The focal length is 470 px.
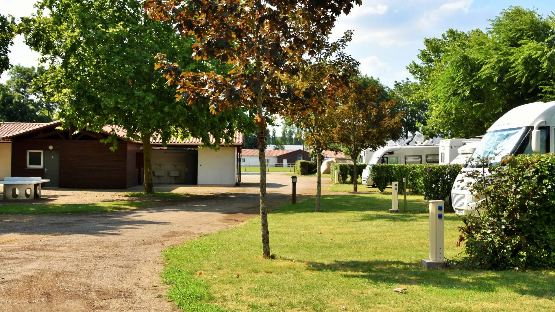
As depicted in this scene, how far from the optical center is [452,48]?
26.3 metres

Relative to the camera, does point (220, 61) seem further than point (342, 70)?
No

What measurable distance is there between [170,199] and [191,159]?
14233 millimetres

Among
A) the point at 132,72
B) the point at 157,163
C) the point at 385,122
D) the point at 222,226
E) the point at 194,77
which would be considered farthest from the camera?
the point at 157,163

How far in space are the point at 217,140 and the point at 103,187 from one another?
1051 centimetres

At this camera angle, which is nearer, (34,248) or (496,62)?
(34,248)

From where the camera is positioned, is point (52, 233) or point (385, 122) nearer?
point (52, 233)

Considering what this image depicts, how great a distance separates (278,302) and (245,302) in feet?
1.26

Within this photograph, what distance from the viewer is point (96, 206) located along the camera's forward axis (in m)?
17.2

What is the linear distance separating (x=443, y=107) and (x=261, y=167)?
67.4ft

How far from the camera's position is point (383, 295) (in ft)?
18.4

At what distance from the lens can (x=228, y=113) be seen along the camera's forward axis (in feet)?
34.7

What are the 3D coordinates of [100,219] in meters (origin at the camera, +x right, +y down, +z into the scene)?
(-5.24, 1.87, 13.96)

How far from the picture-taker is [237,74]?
7.91 meters

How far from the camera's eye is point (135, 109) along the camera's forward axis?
18531 mm

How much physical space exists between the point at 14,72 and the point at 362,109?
59062 millimetres

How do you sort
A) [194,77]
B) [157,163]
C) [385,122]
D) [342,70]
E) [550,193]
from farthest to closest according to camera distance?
[157,163] > [385,122] > [342,70] > [194,77] > [550,193]

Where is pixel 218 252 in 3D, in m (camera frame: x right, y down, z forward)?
(-1.09, 1.77, 8.70)

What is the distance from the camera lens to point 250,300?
5500mm

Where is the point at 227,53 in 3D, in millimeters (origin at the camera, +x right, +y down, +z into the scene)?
(-884, -1807, 8266)

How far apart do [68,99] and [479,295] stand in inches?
725

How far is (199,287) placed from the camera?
19.6ft

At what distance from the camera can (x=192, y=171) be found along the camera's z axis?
118 ft
